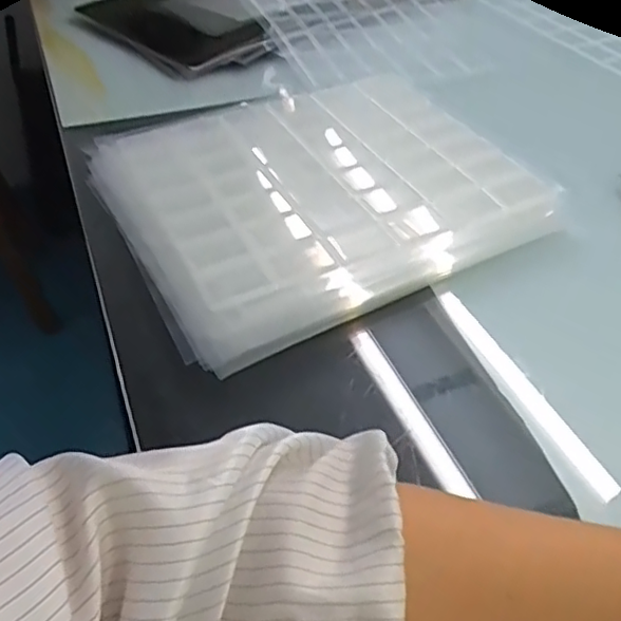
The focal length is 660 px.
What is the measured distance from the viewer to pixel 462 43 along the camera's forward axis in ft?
2.29

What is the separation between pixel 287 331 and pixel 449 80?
37.2cm

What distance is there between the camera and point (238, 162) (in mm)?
490

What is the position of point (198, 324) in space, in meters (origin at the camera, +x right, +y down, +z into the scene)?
(-0.064, 0.008, 0.371)

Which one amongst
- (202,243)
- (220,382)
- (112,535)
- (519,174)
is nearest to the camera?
(112,535)

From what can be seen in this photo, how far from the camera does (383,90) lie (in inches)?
22.62

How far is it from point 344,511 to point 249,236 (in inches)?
8.98

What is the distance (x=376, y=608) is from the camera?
0.20 m

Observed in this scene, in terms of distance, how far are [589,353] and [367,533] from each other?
315 mm

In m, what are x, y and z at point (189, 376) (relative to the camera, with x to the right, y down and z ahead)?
(-0.067, 0.036, 0.361)

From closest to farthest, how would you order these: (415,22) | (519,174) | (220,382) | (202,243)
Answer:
(220,382) → (202,243) → (519,174) → (415,22)

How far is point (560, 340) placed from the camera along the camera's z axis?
0.47 m

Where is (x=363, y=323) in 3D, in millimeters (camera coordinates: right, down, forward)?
(33, 8, 404)

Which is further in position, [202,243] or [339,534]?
[202,243]

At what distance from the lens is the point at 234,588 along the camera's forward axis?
21.0 centimetres

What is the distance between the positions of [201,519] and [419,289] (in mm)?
244

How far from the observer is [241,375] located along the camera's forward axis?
0.37 metres

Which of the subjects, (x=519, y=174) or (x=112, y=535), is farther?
(x=519, y=174)

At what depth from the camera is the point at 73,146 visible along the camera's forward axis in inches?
20.92

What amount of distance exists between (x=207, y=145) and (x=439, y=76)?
264 mm

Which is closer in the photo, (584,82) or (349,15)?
(584,82)

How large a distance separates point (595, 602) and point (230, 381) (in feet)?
0.70

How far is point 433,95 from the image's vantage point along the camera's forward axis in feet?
1.90
